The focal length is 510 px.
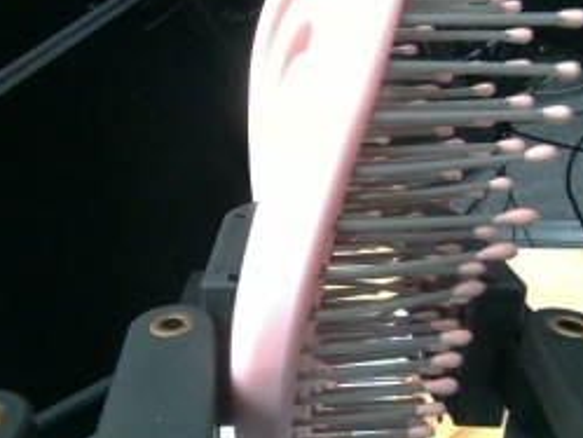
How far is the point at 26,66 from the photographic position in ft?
3.62

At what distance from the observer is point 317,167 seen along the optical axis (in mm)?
61

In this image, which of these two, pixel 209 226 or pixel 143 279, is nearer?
pixel 143 279

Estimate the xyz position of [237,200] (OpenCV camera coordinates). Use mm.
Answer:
(-169, -59, 1591)

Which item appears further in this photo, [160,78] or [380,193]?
[160,78]

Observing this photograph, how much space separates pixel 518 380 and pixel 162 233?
4.540 feet

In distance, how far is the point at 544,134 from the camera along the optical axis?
159.5 cm

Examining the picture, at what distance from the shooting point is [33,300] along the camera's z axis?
115.6 cm

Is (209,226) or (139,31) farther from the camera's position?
(209,226)

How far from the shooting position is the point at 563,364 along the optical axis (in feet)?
0.21

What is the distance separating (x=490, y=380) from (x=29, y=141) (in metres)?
1.23

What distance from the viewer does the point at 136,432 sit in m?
0.05

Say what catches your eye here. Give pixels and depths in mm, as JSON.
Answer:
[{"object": "hairbrush", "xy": [310, 219], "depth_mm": 62}]

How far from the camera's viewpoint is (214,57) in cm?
145.1

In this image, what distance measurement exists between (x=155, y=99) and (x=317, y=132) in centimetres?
138.2

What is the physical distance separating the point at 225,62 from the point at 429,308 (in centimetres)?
144.3

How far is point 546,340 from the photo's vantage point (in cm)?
7.0

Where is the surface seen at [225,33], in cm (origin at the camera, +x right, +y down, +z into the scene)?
(-18.0, -50.5, 138.6)
